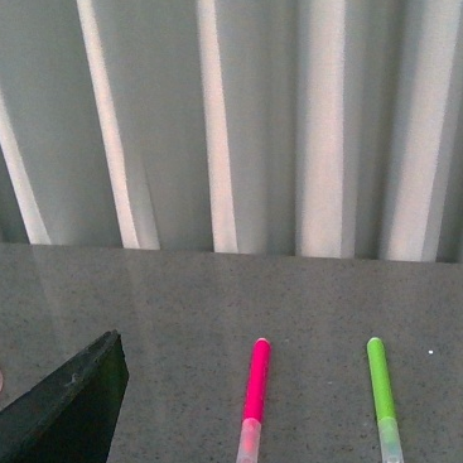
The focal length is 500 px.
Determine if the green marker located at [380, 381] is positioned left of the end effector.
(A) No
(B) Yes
(A) No
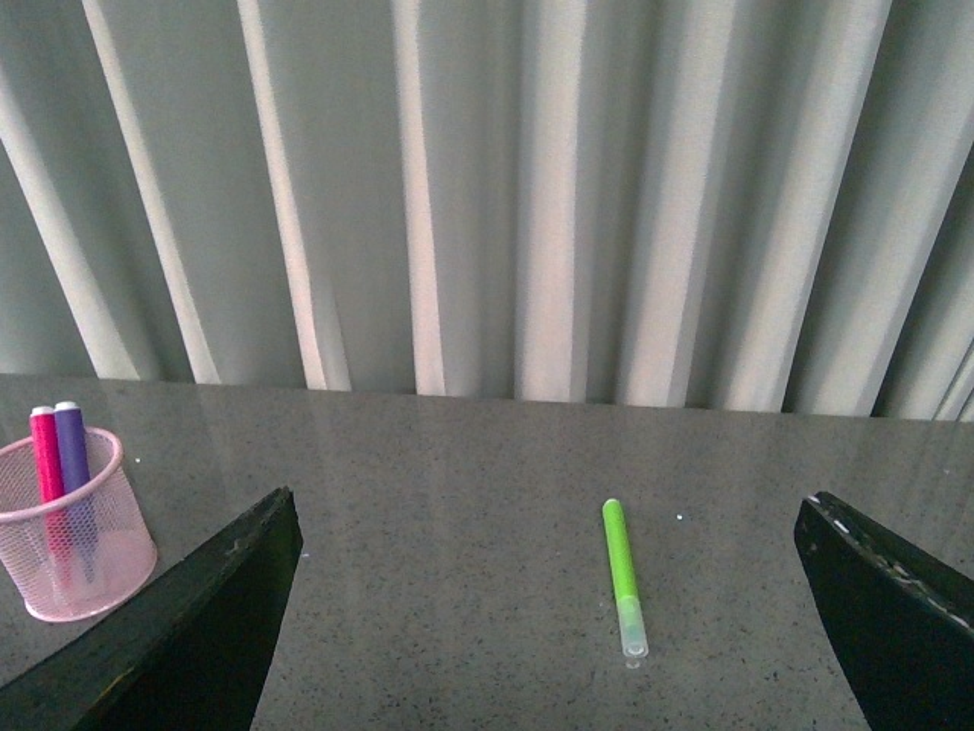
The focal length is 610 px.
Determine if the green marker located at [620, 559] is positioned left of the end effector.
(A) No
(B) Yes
(A) No
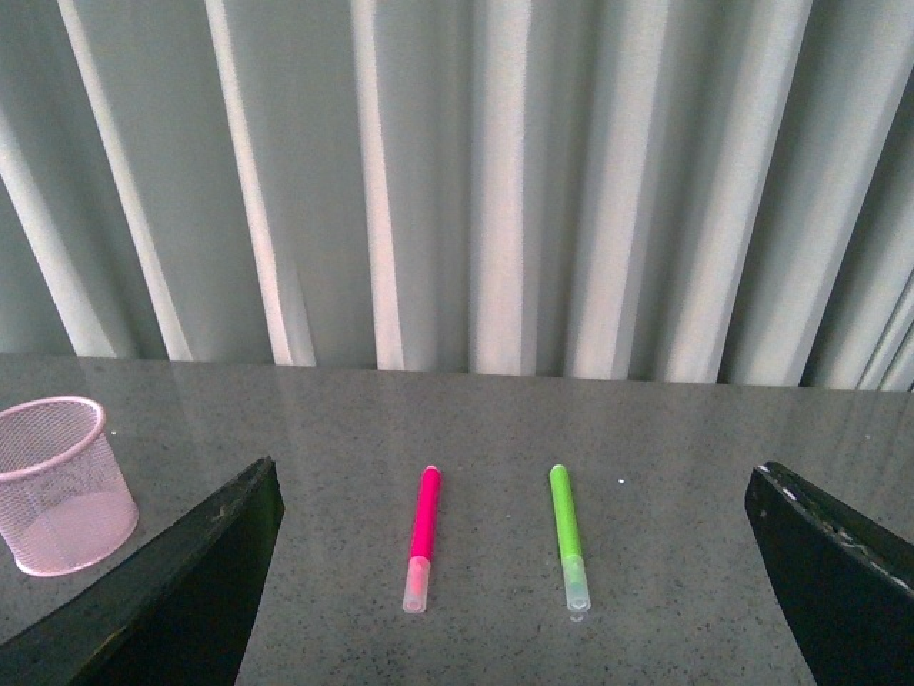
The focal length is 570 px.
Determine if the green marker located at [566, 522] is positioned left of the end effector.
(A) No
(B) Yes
(A) No
